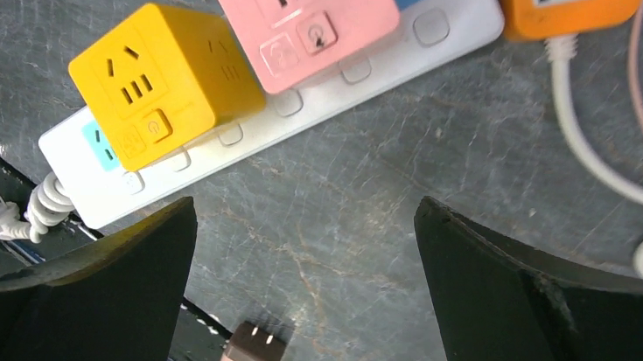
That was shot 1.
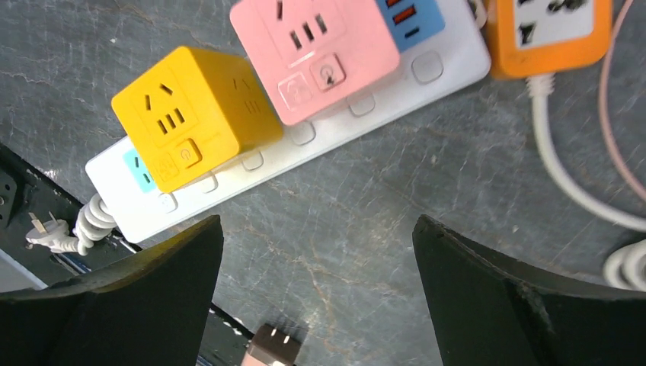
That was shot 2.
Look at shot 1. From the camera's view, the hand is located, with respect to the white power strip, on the left.
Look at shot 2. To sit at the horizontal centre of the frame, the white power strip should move left.
